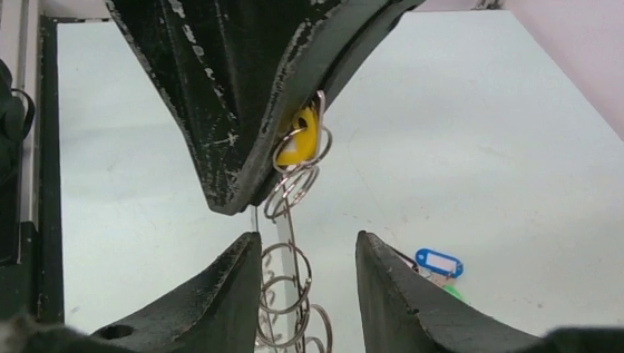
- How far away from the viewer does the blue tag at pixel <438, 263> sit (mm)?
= 480
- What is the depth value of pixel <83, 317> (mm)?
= 390
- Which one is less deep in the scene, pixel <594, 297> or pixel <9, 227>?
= pixel <9, 227>
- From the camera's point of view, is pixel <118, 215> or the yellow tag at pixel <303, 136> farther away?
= pixel <118, 215>
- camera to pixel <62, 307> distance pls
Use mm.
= 392
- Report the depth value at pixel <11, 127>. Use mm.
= 425
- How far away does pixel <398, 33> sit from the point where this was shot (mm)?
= 721
